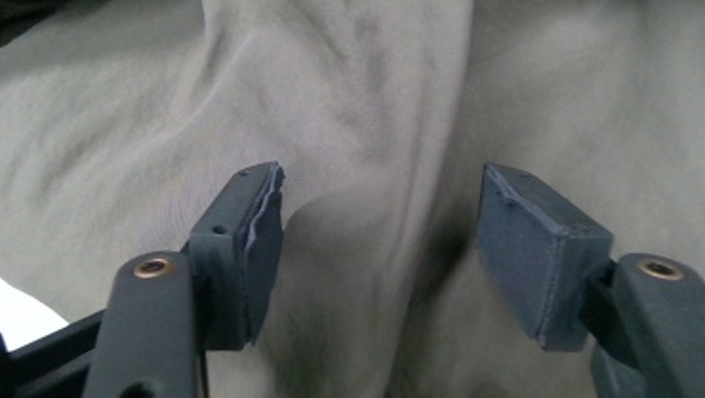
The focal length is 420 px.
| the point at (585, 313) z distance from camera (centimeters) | 7.4 |
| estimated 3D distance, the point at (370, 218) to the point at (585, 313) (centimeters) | 5.9 |
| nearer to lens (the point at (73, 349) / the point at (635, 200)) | point at (73, 349) |
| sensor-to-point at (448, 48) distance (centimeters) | 12.4 |
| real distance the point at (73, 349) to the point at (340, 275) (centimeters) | 6.4 |
